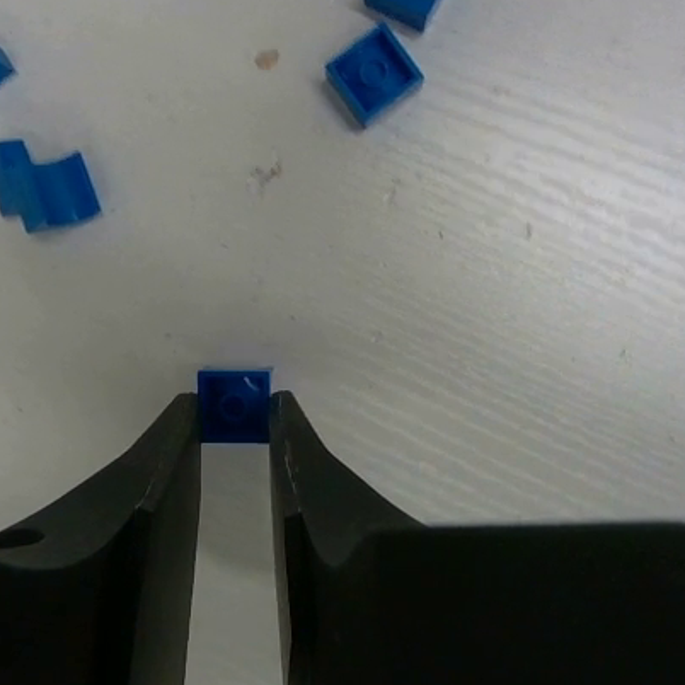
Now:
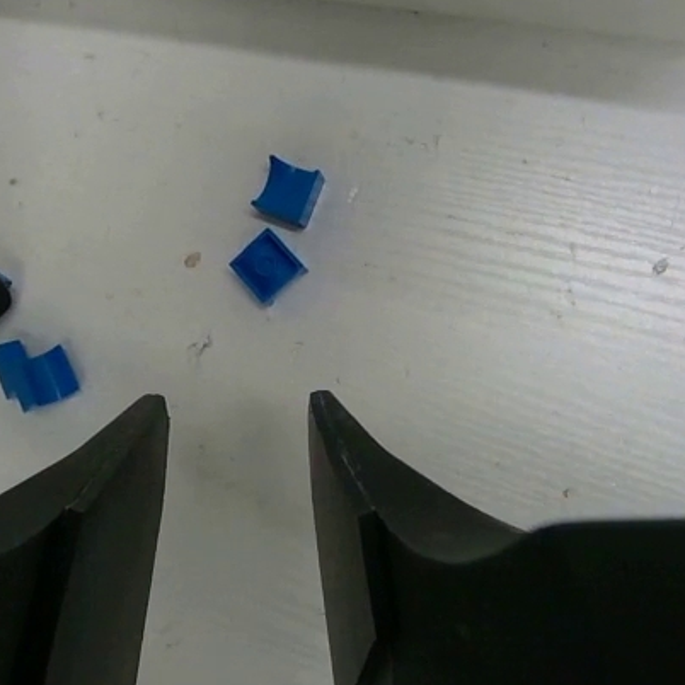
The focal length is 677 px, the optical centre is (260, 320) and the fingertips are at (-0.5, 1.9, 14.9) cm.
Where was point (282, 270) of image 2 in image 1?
[392, 80]
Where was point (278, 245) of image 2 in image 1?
[393, 46]
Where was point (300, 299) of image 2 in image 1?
[408, 122]
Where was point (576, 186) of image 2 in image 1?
out of view
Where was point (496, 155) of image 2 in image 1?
out of view
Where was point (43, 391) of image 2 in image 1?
[54, 209]
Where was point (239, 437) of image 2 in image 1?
[305, 293]
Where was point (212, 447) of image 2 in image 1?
[268, 303]
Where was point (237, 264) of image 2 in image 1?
[336, 68]
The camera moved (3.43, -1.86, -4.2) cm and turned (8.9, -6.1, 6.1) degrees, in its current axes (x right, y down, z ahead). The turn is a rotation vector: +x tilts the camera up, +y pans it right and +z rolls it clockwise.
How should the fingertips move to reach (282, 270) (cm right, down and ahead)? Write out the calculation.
Same point in image 1: (392, 80)
Lens distortion: small
Corrected for the turn = (392, 80) rotated by (-8.9, 6.1, -6.1) degrees = (441, 173)
Disparity in x = 441 - 282 = 159 px
Pixels from centre = 441 - 260 = 181 px
Depth = (focal length * move right - pixels from centre * move ahead) / disparity = (677 * 3.43 - 181 * (-4.2)) / 159 = (2322.11 - (-760.2)) / 159 = 3082.31 / 159 = 19.4 cm
Right of the camera = (x - centre x) * depth / focal length = (282 - 260) * 19.4 / 677 = 0.6 cm
Down from the camera = (y - centre y) * depth / focal length = (270 - 320) * 19.4 / 677 = -1.4 cm
From the fingertips = (right, down, depth) - fingertips = (0.6, -1.4, 19.4) - (-0.5, 1.9, 14.9) = (1.1, -3.3, 4.5) cm
Between the fingers? no
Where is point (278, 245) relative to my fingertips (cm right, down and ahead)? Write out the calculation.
Same point in image 1: (393, 46)
Lens distortion: small
Corrected for the turn = (393, 46) rotated by (-8.9, 6.1, -6.1) degrees = (437, 141)
Disparity in x = 437 - 278 = 159 px
Pixels from centre = 437 - 260 = 177 px
Depth = (focal length * move right - pixels from centre * move ahead) / disparity = (677 * 3.43 - 177 * (-4.2)) / 159 = (2322.11 - (-743.4)) / 159 = 3065.51 / 159 = 19.3 cm
Right of the camera = (x - centre x) * depth / focal length = (278 - 260) * 19.3 / 677 = 0.5 cm
Down from the camera = (y - centre y) * depth / focal length = (245 - 320) * 19.3 / 677 = -2.1 cm
From the fingertips = (right, down, depth) - fingertips = (0.5, -2.1, 19.3) - (-0.5, 1.9, 14.9) = (1.0, -4.0, 4.4) cm
Between the fingers? no
